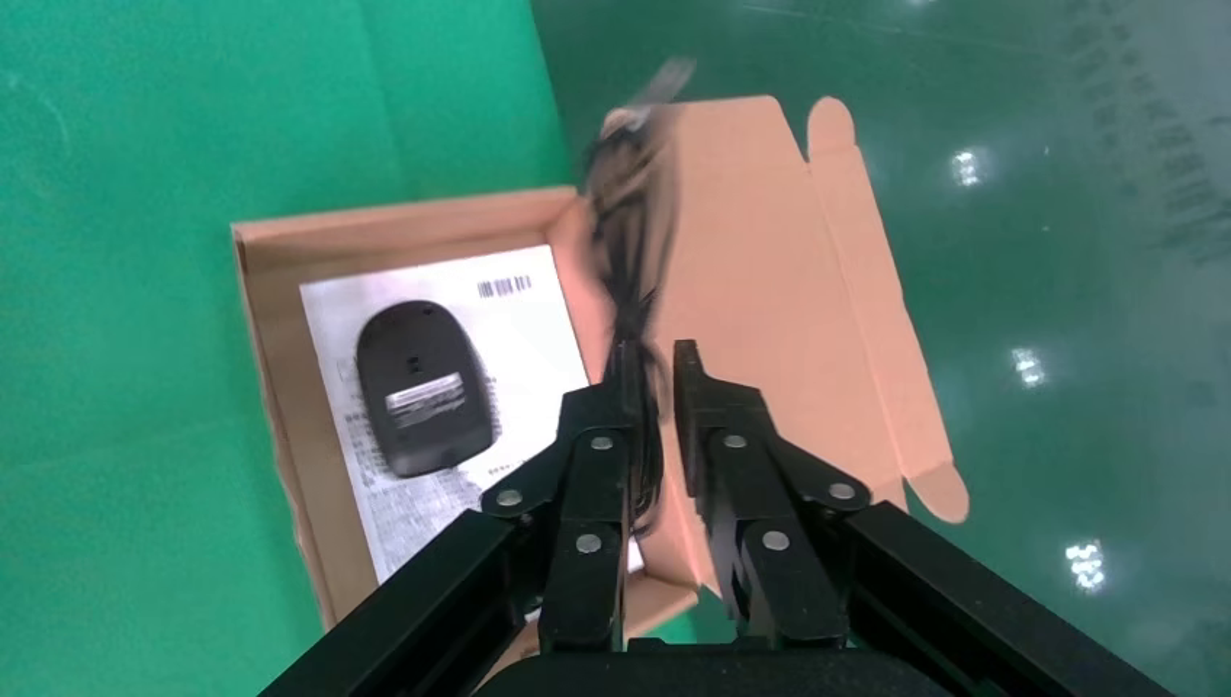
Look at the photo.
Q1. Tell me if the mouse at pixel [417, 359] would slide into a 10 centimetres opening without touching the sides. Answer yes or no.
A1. Yes.

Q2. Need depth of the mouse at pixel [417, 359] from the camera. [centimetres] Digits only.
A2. 33.1

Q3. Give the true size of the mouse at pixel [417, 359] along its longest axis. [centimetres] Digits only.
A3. 9.1

